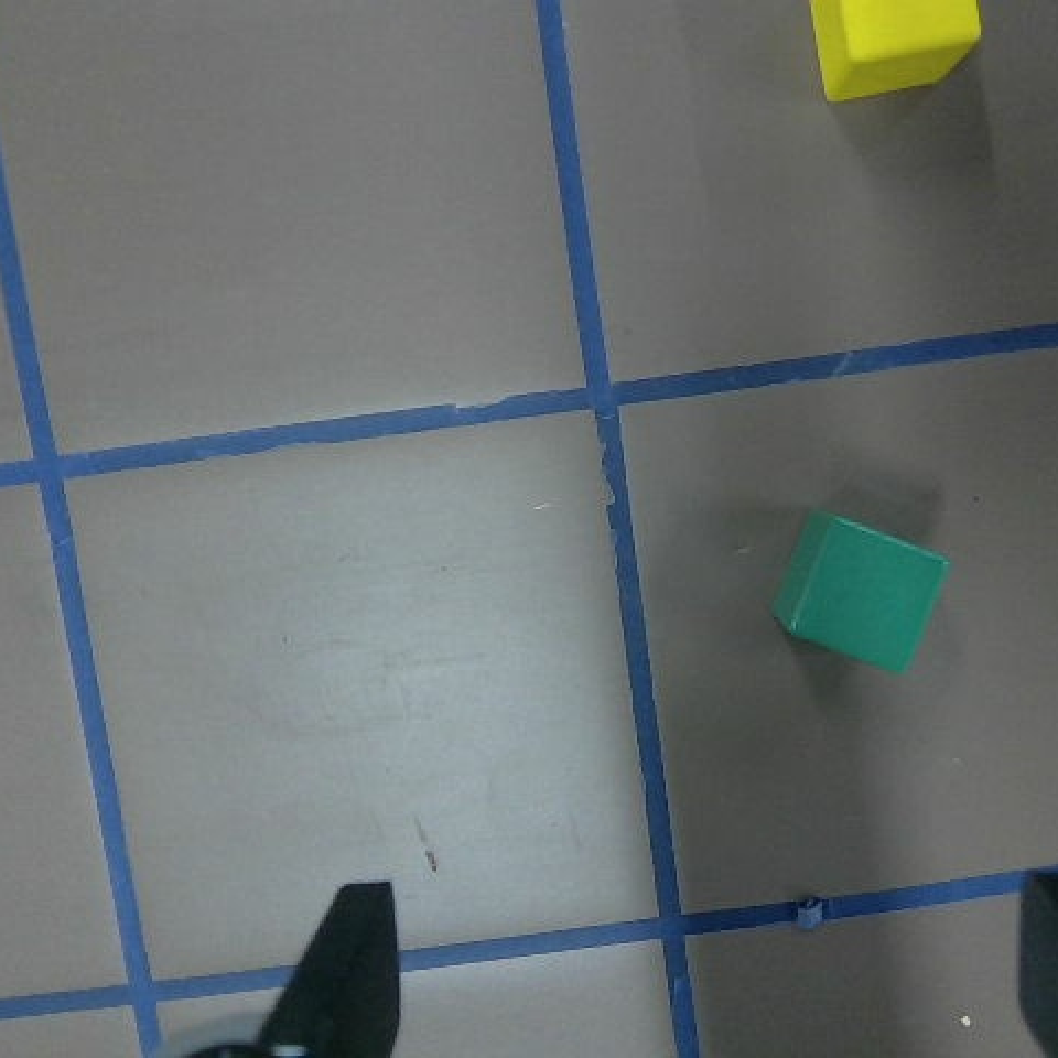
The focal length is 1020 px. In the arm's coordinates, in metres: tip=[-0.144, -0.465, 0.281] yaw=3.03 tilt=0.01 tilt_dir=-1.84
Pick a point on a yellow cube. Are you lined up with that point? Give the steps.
Yellow cube: at (876, 45)
Where the gripper would land: (648, 604)
Gap right in the picture: about 0.084 m
Gap up in the picture: about 0.217 m
Picture right, in the arm's axes = (cos(yaw), sin(yaw)) = (cos(3.03), sin(3.03)) = (-0.994, 0.111)
Picture up, in the arm's axes = (-sin(yaw), cos(yaw)) = (-0.111, -0.994)
Move = gap right * picture right + gap up * picture up = 0.084 * (-0.994, 0.111) + 0.217 * (-0.111, -0.994) = (-0.108, -0.206) m
Goal = tip + move = (-0.144, -0.465) + (-0.108, -0.206) = (-0.252, -0.671) m
Distance to move = sqrt((-0.108)^2 + (-0.206)^2) = 0.233 m
Lined up (within 0.02 m)? 0.233 >= 0.02, so no
